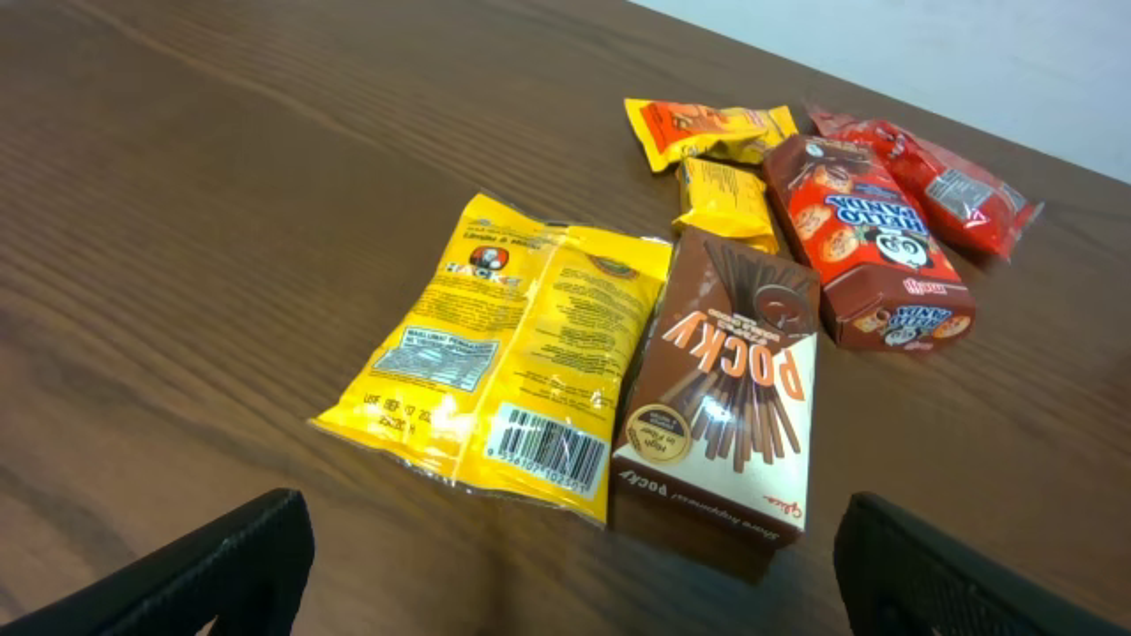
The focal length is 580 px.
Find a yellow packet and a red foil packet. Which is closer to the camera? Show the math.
Yellow packet: at (481, 396), depth ≈ 21.5 cm
Red foil packet: at (979, 212), depth ≈ 35.4 cm
Comparison: 21.5 < 35.4
Closer to the camera: yellow packet
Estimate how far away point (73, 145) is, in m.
0.307
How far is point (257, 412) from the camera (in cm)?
22.8
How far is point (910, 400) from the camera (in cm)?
28.9
